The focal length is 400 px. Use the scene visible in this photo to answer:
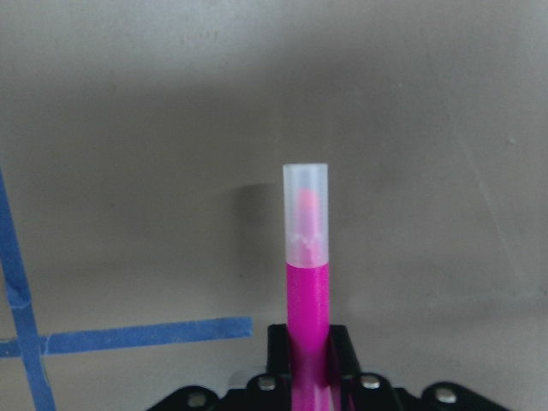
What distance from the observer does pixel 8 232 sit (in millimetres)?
175

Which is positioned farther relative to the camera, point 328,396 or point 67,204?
point 67,204

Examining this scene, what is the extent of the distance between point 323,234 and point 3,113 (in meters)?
0.142

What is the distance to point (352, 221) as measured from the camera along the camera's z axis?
17.0 cm

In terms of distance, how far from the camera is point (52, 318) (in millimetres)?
182

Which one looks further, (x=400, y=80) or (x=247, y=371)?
(x=247, y=371)

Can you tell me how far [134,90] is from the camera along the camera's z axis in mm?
163

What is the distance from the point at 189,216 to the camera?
0.171 metres

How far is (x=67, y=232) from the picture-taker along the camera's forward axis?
6.87 inches

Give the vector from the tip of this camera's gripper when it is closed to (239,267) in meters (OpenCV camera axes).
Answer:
(-0.029, -0.031, 0.014)

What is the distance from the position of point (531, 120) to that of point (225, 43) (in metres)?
0.127

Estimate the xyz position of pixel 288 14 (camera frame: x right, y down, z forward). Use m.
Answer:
(0.005, -0.076, 0.156)

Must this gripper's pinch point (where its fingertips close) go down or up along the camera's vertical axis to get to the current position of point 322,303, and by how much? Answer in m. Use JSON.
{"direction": "up", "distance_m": 0.023}

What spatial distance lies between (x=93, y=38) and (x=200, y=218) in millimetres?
85

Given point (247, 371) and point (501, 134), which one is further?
point (247, 371)

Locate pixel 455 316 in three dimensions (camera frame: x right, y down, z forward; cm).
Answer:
(8.0, 4.8, 17.6)

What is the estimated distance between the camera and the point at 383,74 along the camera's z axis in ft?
0.522

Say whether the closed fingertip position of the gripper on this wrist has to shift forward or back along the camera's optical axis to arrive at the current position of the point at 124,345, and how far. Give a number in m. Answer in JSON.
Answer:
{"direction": "forward", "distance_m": 0.023}

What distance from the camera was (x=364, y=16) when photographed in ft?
0.510

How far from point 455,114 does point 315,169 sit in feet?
0.220

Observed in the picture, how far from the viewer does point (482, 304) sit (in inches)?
6.86

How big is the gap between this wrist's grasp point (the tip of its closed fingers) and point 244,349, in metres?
0.035

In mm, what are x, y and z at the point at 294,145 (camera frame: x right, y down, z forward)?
(7, -25, 165)
